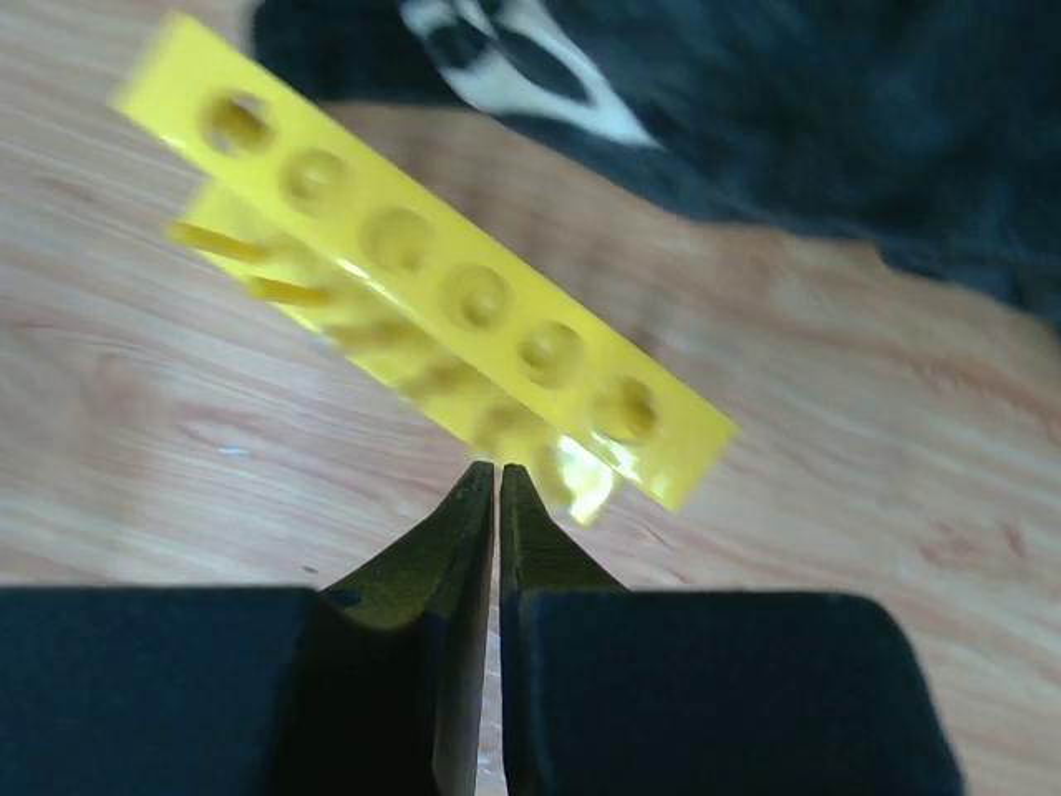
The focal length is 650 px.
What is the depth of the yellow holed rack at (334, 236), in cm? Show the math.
Actual size ~ 22.8 cm
Edges: (126, 87), (688, 493)
Apparent size = sqrt((688 - 126)**2 + (493 - 87)**2) = 693 px
Depth = focal length * actual size / apparent size = 650 * 22.8 / 693 = 21.4 cm
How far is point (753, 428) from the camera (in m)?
0.315
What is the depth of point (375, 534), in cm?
31.4
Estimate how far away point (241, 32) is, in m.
0.290
